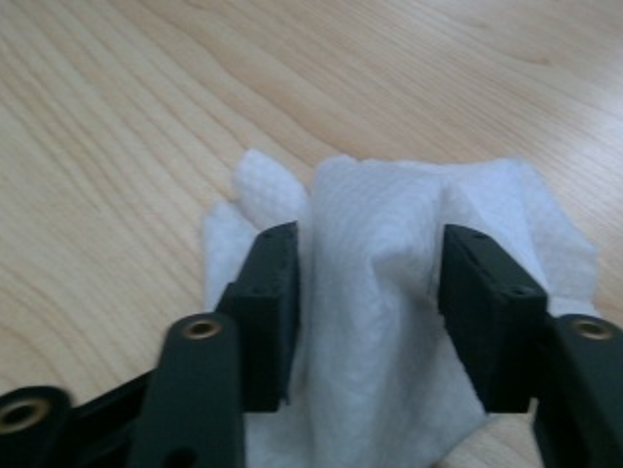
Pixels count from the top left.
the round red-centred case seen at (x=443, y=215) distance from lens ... Not in view
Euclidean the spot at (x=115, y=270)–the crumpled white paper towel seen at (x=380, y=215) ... 7 centimeters
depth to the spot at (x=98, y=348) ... 10 centimeters
